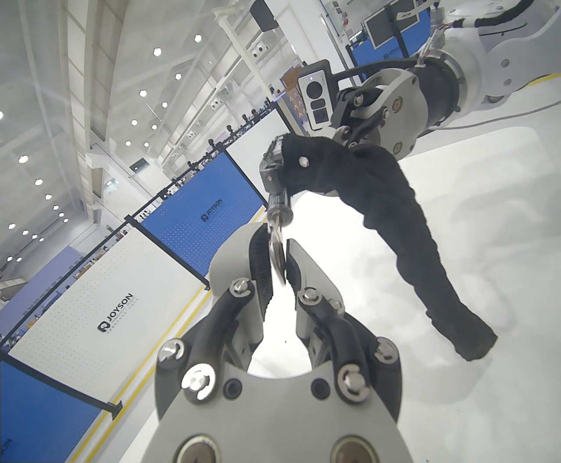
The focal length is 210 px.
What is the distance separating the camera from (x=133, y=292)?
2.101 metres

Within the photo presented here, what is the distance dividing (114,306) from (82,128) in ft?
13.715

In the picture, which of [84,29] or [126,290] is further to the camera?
[84,29]

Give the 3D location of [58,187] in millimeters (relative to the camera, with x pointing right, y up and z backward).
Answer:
(-5638, 1361, -5056)

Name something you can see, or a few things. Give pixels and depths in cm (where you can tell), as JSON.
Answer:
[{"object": "lock", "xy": [274, 174]}, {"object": "black fabric sleeve", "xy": [395, 228]}, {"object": "silver key", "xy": [277, 253], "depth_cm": 12.2}]

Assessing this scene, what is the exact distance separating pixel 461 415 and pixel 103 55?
5409 millimetres

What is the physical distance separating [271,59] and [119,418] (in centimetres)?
609.1

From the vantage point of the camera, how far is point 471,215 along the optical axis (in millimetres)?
293

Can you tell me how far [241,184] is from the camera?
298.5 centimetres

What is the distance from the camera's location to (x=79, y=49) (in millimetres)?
2712

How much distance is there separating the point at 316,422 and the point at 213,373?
0.031m

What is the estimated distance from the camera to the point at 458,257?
26.5 cm

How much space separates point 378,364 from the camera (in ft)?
0.218

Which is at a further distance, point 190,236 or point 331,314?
point 190,236

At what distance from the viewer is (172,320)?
233.2 cm

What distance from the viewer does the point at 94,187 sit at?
5289mm

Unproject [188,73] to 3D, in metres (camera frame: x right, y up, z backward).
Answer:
(-2.130, 4.058, -4.881)

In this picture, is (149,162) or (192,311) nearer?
(192,311)
